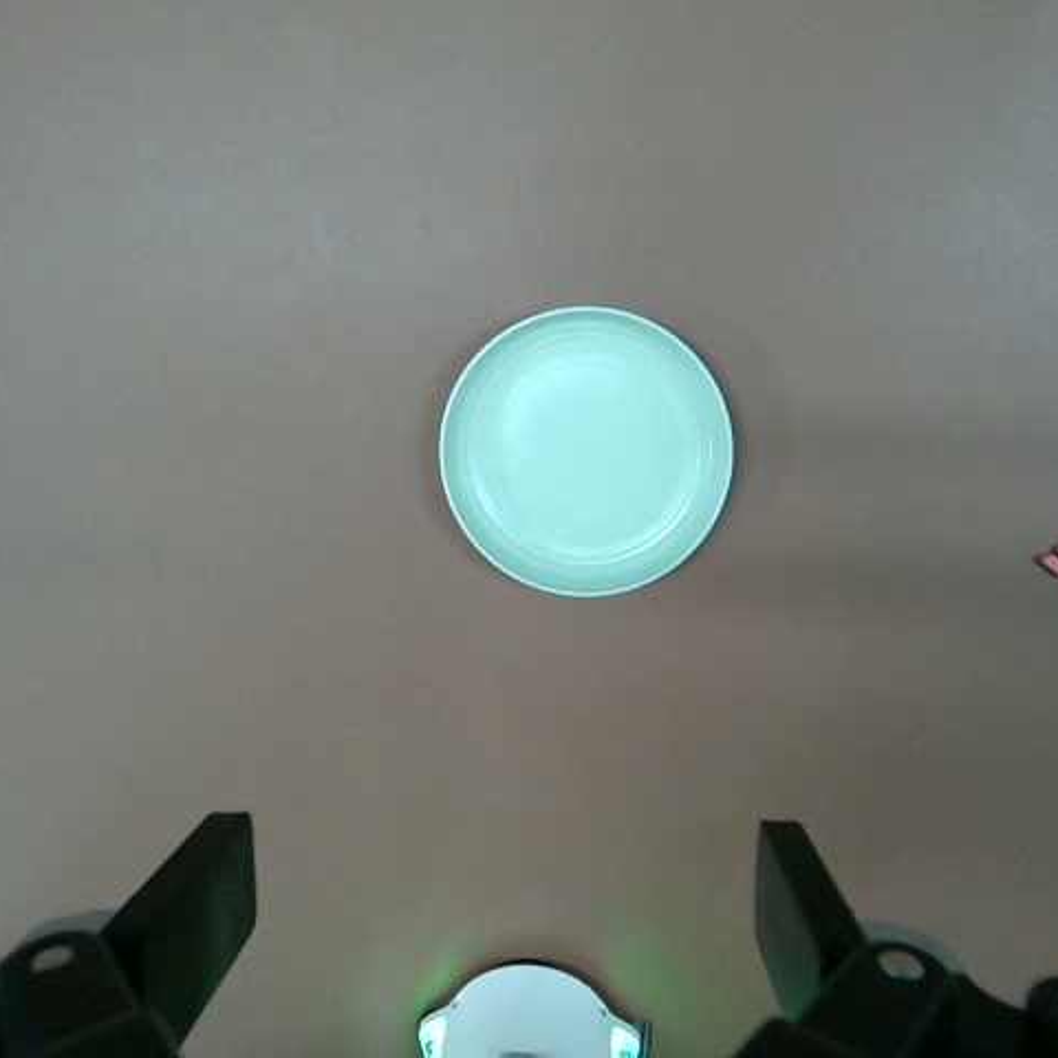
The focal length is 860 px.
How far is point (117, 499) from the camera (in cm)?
62.8
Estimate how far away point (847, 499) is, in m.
0.607
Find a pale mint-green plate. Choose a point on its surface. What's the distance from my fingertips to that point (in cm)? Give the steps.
Where the fingertips would meet: at (508, 861), depth ≈ 16.4 cm
Pale mint-green plate: at (587, 424), depth ≈ 59.7 cm
Ahead = object depth - fingertip depth = 59.7 - 16.4 = 43.3 cm
Right of the fingertips ≈ 2.8 cm
Down from the fingertips ≈ -14.2 cm
Straight-line distance = sqrt(ahead^2 + right^2 + down^2) = sqrt(43.3^2 + 2.8^2 + (-14.2)^2) = 45.7 cm
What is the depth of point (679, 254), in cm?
57.0
